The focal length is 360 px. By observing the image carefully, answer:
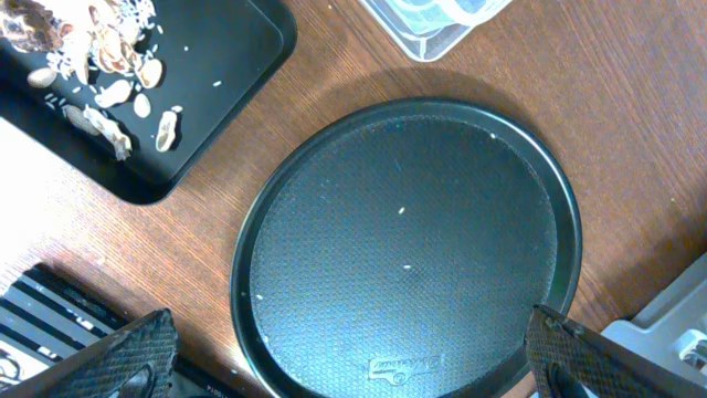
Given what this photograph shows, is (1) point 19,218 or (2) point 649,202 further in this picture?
(2) point 649,202

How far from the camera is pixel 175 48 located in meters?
0.284

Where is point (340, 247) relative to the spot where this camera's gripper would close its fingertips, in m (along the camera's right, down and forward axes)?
(-0.013, 0.012, 0.255)

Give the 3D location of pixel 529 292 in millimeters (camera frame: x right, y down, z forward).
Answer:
(199, 105, 406)

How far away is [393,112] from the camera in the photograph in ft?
1.057

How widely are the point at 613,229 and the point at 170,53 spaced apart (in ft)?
1.609

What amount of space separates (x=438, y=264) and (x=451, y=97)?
168mm

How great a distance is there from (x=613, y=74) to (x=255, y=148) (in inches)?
14.50

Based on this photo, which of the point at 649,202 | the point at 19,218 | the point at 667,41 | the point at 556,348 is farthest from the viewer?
the point at 649,202

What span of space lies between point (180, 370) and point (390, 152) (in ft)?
0.911

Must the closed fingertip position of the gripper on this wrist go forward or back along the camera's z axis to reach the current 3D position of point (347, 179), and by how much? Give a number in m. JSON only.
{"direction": "forward", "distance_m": 0.239}

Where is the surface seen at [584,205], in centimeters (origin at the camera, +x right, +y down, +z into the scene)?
(25.7, 0.5, 39.8)

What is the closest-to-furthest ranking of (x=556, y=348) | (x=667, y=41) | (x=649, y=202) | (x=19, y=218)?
(x=556, y=348), (x=19, y=218), (x=667, y=41), (x=649, y=202)

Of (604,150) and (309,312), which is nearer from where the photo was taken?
(309,312)

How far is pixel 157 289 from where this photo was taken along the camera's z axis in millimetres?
328

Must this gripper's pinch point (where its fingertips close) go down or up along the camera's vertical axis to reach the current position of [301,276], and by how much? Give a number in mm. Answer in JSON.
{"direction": "down", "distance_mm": 41}

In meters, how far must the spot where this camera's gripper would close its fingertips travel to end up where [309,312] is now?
0.280

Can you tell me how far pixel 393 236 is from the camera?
1.173ft

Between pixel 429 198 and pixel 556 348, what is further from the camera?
pixel 429 198

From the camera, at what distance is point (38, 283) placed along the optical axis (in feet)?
0.951

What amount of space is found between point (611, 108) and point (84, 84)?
19.39 inches

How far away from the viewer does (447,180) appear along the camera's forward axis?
0.354m

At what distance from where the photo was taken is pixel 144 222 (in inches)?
12.30

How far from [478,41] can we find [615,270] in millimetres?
321

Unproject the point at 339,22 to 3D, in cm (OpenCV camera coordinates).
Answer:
(-1.3, -15.1, 30.5)

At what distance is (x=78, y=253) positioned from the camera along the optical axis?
0.308 m

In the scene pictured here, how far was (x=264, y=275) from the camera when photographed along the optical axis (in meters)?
0.342
